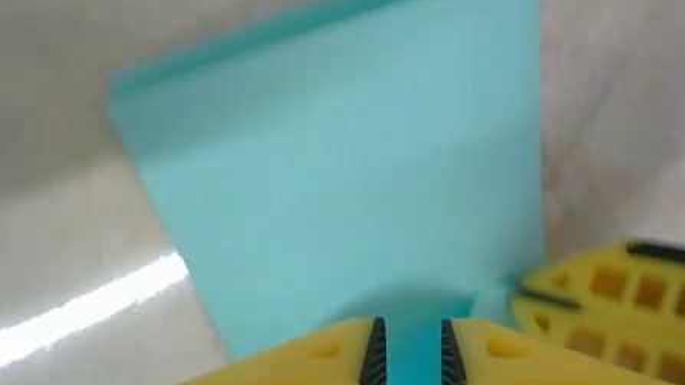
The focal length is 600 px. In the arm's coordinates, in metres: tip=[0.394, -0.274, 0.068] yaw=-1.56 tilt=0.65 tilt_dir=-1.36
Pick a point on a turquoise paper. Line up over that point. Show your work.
Turquoise paper: at (336, 155)
Spot straight below the gripper: (274, 225)
Offset right in the picture ≈ 0.016 m
Offset up in the picture ≈ 0.013 m
Picture right, in the arm's axes = (cos(yaw), sin(yaw)) = (cos(-1.56), sin(-1.56)) = (0.011, -1.000)
Picture up, in the arm's axes = (-sin(yaw), cos(yaw)) = (1.000, 0.011)
Move = offset right * picture right + offset up * picture up = 0.016 * (0.011, -1.000) + 0.013 * (1.000, 0.011) = (0.013, -0.016) m
New position = tip + move = (0.394, -0.274) + (0.013, -0.016) = (0.407, -0.290) m
Length of the move = sqrt(0.013^2 + (-0.016)^2) = 0.021 m
Lined up before the move (within 0.02 m)? 0.021 >= 0.02, so no
